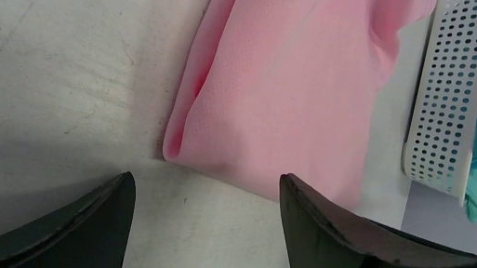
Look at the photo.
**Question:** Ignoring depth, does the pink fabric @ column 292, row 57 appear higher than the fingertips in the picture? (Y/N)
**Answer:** Y

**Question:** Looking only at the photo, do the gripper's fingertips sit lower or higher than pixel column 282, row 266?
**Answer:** higher

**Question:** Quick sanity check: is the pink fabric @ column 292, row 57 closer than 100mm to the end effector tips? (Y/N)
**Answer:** Y

